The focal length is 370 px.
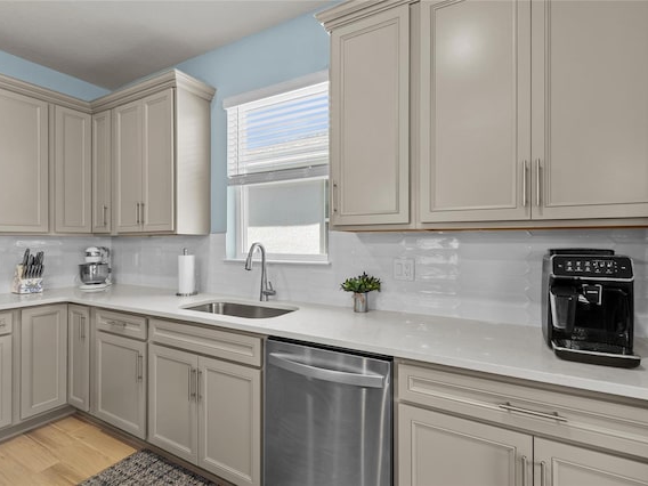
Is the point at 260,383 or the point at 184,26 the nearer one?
the point at 260,383

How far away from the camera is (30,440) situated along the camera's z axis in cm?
247

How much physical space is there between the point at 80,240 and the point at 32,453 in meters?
1.80

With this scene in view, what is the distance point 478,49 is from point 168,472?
8.77 ft

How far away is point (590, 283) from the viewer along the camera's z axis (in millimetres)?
1225

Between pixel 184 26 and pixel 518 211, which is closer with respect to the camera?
pixel 518 211

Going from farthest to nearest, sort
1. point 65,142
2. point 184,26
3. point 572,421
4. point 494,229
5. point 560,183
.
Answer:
point 65,142, point 184,26, point 494,229, point 560,183, point 572,421

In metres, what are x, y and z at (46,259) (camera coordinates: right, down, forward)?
(-2.37, 0.14, 3.19)

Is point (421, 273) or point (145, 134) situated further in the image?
point (145, 134)

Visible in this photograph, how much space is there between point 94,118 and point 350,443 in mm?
3253

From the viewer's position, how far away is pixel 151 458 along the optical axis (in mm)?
2246

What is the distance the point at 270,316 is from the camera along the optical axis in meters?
2.34

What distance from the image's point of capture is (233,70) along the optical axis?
2.75 m

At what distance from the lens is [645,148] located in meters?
1.23

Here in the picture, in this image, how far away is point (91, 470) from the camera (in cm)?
214

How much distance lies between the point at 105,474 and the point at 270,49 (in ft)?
9.28

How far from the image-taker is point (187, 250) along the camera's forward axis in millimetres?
2990

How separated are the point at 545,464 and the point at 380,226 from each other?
1.10 meters

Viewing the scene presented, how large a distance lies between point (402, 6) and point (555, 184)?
1076 millimetres

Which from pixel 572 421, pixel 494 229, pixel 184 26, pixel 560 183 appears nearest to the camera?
pixel 572 421

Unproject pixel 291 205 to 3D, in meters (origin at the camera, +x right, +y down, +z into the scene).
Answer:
(-0.22, -0.26, 2.56)

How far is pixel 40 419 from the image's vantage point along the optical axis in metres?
2.65

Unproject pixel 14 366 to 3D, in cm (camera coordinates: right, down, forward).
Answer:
(-206, 82, 249)
